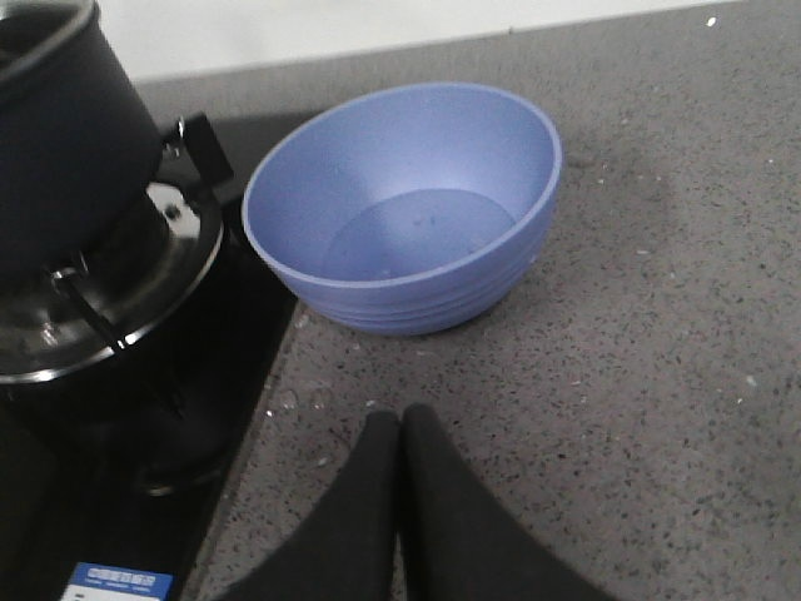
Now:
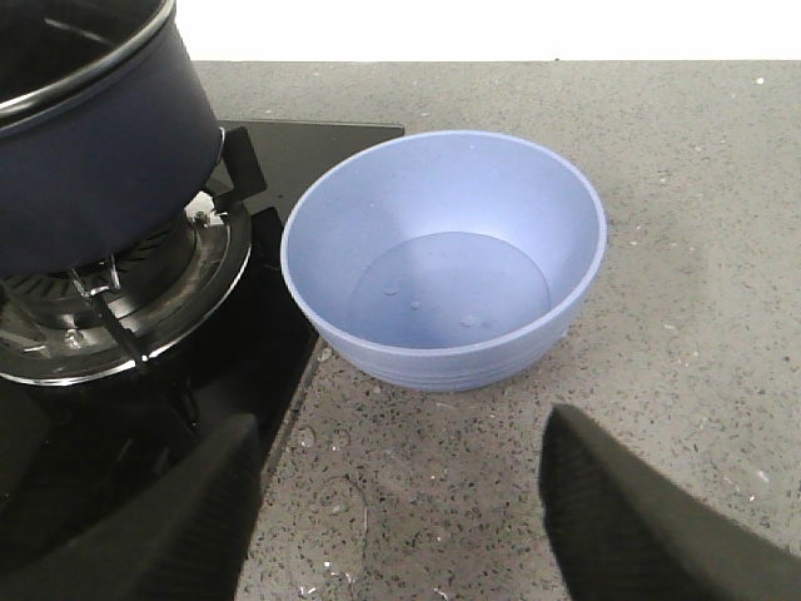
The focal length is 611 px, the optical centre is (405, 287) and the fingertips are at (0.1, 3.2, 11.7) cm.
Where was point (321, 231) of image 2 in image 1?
[284, 196]
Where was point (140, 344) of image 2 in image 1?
[117, 331]
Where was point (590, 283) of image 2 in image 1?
[551, 197]
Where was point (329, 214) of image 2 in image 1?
[292, 179]
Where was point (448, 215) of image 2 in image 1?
[414, 174]
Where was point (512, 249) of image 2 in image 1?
[479, 197]
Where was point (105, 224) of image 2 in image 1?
[51, 217]
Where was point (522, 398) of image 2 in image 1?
[501, 336]
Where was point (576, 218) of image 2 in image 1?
[532, 151]
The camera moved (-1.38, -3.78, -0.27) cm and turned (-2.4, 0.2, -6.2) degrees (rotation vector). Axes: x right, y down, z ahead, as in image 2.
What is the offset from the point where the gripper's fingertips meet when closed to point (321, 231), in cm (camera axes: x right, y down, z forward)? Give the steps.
Same point in image 1: (284, 196)
Lens distortion: small
Without the rotation = (284, 196) rotated by (2.4, -0.2, 6.2) degrees = (293, 157)
Shift in y = 157 - 231 = -74 px
Pixels from centre = 157 - 287 = -130 px
Depth = (focal length · move down - pixels from centre · move ahead) / shift = (611 · (-3.78) - (-130) · (-0.27)) / (-74) = (-2309.58 - 35.1) / (-74) = -2344.68 / (-74) = 31.7 cm
Right of the camera = (x - centre x) · depth / focal length = (321 - 405) · 31.7 / 611 = -4.4 cm
Down from the camera = (y - centre y) · depth / focal length = (231 - 287) · 31.7 / 611 = -2.9 cm
Offset = (right, down, depth) - fingertips = (-4.4, -2.9, 31.7) - (0.1, 3.2, 11.7) = (-4.5, -6.1, 20.0) cm
Between the fingers? no
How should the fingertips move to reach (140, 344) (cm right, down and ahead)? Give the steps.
Same point in image 1: (117, 331)
Lens distortion: small
Without the rotation = (117, 331) rotated by (2.4, -0.2, 6.2) degrees = (113, 274)
Shift in y = 274 - 344 = -70 px
Pixels from centre = 274 - 287 = -13 px
Depth = (focal length · move down - pixels from centre · move ahead) / shift = (611 · (-3.78) - (-13) · (-0.27)) / (-70) = (-2309.58 - 3.51) / (-70) = -2313.09 / (-70) = 33.0 cm
Right of the camera = (x - centre x) · depth / focal length = (140 - 405) · 33.0 / 611 = -14.3 cm
Down from the camera = (y - centre y) · depth / focal length = (344 - 287) · 33.0 / 611 = 3.1 cm
Offset = (right, down, depth) - fingertips = (-14.3, 3.1, 33.0) - (0.1, 3.2, 11.7) = (-14.4, -0.1, 21.3) cm
Between the fingers? no
